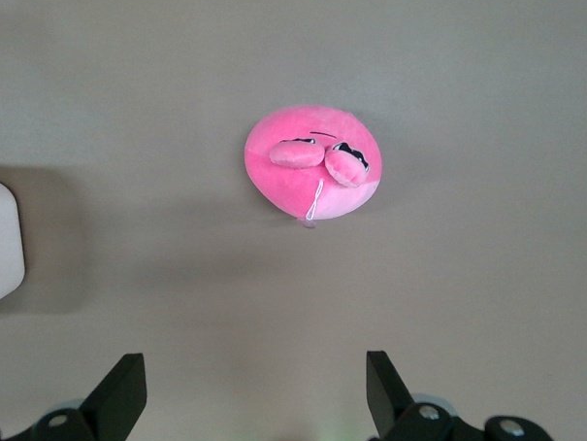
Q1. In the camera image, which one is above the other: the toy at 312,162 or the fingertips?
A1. the toy at 312,162

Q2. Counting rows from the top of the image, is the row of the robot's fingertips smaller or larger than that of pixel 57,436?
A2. smaller

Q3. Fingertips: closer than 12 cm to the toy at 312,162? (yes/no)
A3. no

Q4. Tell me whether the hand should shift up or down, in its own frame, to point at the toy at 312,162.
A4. up

